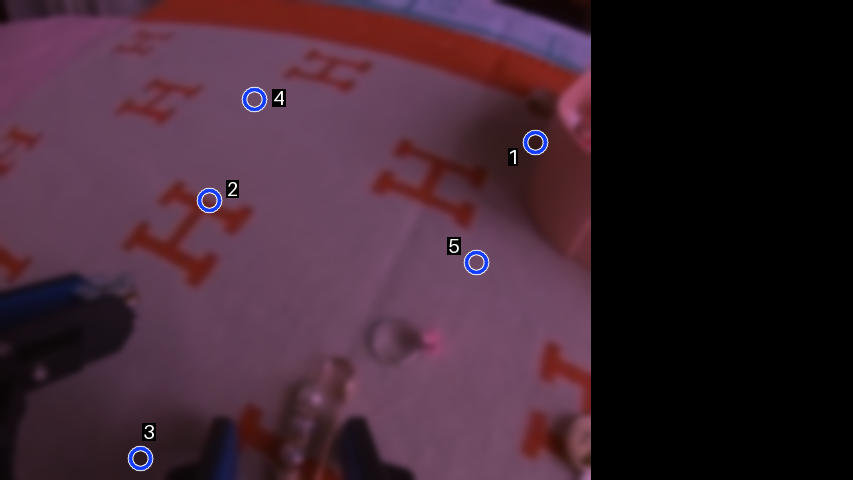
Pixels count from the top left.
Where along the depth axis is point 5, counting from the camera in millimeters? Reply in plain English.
The distance between the camera and point 5 comes out to 162mm.
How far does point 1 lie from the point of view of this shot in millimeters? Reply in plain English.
Relative to the camera, point 1 sits at a depth of 212mm.
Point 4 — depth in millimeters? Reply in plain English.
Relative to the camera, point 4 sits at a depth of 247mm.
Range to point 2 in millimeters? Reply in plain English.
The camera sees point 2 at a depth of 195mm.
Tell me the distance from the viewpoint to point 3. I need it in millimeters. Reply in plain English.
The camera is separated from point 3 by 122mm.
